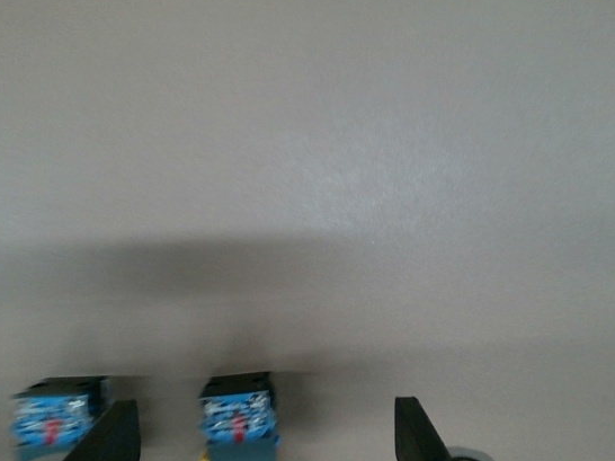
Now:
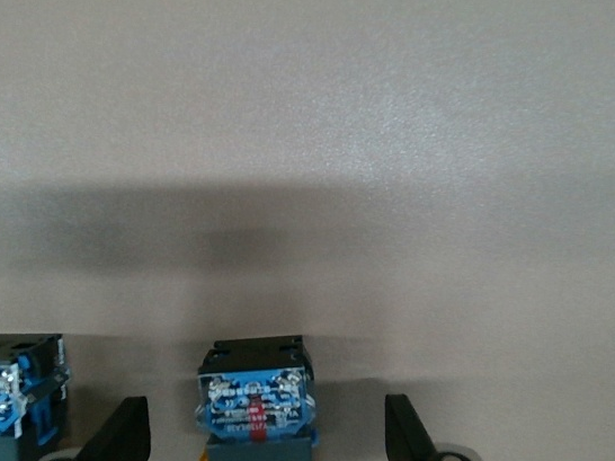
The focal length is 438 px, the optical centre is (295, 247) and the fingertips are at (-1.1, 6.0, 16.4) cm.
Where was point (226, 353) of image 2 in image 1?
[217, 384]
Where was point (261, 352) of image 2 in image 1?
[240, 383]
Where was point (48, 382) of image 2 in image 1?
[100, 408]
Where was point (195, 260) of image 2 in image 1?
[203, 305]
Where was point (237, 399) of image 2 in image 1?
[224, 413]
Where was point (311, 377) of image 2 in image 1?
[272, 397]
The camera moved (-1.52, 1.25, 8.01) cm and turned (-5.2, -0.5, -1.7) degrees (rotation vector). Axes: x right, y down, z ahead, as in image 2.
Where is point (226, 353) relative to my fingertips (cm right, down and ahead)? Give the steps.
In image 1: (217, 384)
Lens distortion: small, but the point shifts too little to triangulate reliably
Depth ≈ 15.1 cm
Right of the camera = (x - centre x) · depth / focal length = (226 - 295) · 15.1 / 438 = -2.4 cm
Down from the camera = (y - centre y) · depth / focal length = (353 - 247) · 15.1 / 438 = 3.7 cm
From the fingertips = (right, down, depth) - fingertips = (-2.4, 3.7, 15.1) - (-1.1, 6.0, 16.4) = (-1.3, -2.3, -1.3) cm
Between the fingers? no
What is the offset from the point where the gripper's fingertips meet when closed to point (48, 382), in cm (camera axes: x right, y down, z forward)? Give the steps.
In image 1: (100, 408)
Lens distortion: small
With the camera's turn undone = (100, 408) rotated by (5.2, 0.5, 1.7) degrees = (106, 358)
Shift in x = 106 - 48 = 58 px
Pixels from centre = 106 - 295 = -189 px
Depth = (focal length · move right - pixels from centre · move ahead) / shift = (438 · (-1.52) - (-189) · 8.01) / 58 = (-665.76 - (-1513.89)) / 58 = 848.13 / 58 = 14.6 cm
Right of the camera = (x - centre x) · depth / focal length = (48 - 295) · 14.6 / 438 = -8.2 cm
Down from the camera = (y - centre y) · depth / focal length = (382 - 247) · 14.6 / 438 = 4.5 cm
From the fingertips = (right, down, depth) - fingertips = (-8.2, 4.5, 14.6) - (-1.1, 6.0, 16.4) = (-7.1, -1.5, -1.8) cm
Between the fingers? no
